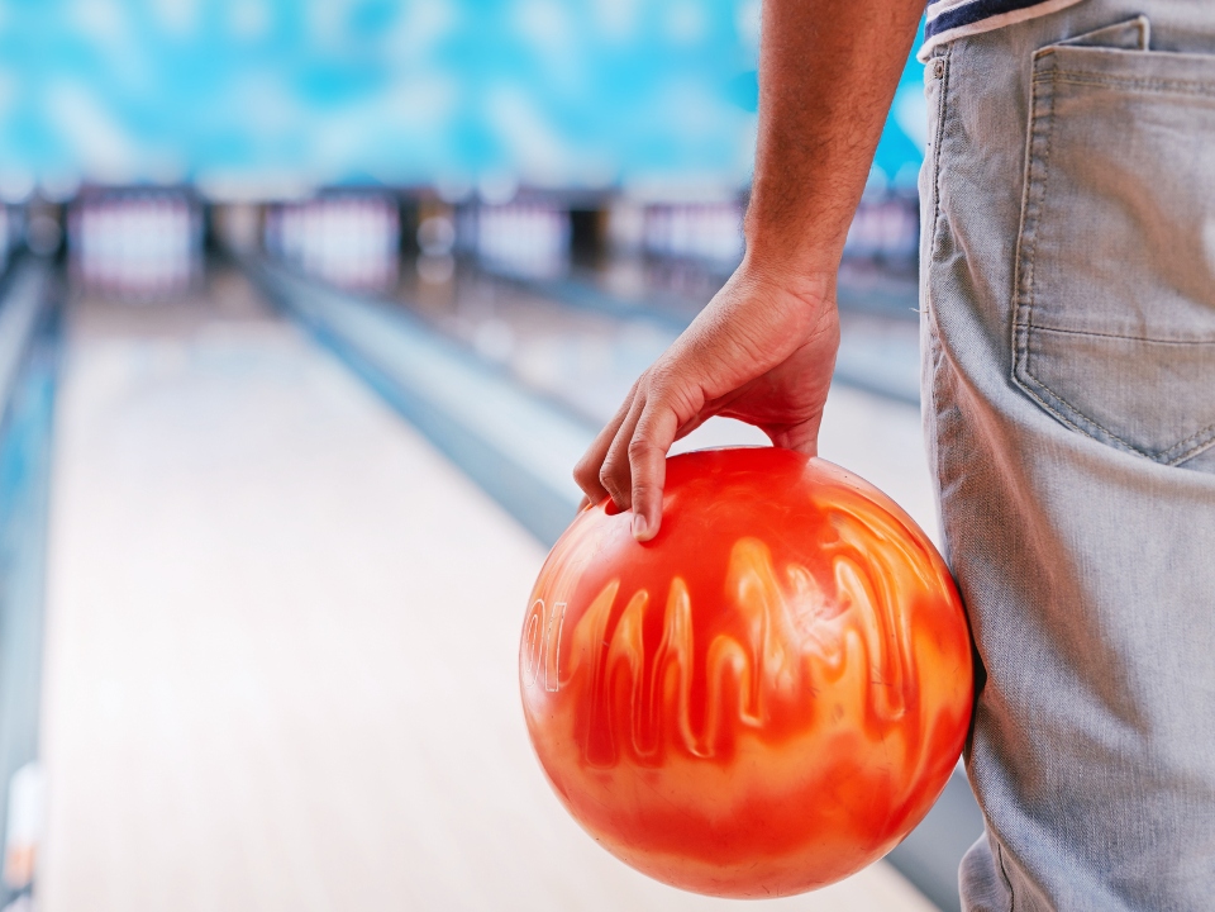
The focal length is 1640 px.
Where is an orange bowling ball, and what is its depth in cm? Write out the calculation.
Location: (749, 675)
Endpoints: (535, 740), (959, 611)
Size in pixels = sqrt((959 - 535)^2 + (740 - 611)^2) = 443 px
Real size: about 21.3 cm
Depth = focal length * real size / size in pixels = 1640 * 21.3 / 443 = 78.9 cm
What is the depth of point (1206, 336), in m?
0.678
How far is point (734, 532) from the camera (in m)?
0.803
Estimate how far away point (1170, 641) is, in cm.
68.4
